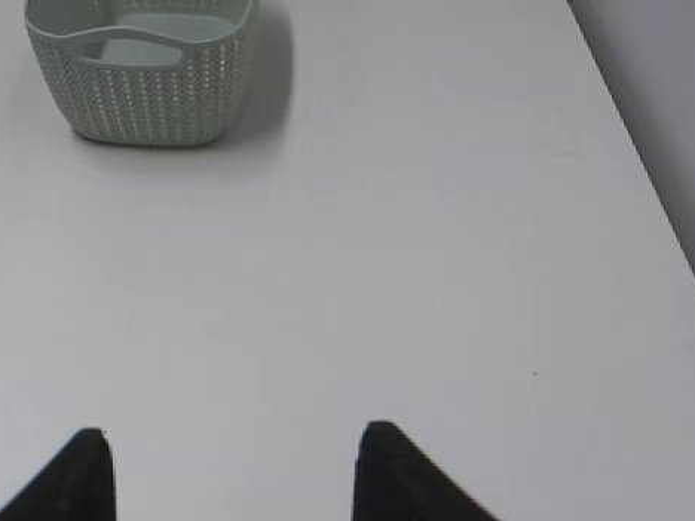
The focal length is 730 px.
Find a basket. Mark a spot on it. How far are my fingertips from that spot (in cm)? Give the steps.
Where the fingertips would meet: pixel (238, 482), depth ≈ 12.1 cm
Basket: pixel (141, 73), depth ≈ 46.4 cm
Forward = object depth − fingertip depth = 46.4 − 12.1 = 34.3 cm
Right of the fingertips ≈ -6.4 cm
Down from the fingertips ≈ -18.8 cm
Straight-line distance = √(forward² + right² + down²) = √(34.3² + (-6.4)² + (-18.8)²) = 39.6 cm
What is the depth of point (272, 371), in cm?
40.0
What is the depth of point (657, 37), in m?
0.526
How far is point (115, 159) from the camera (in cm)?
51.1
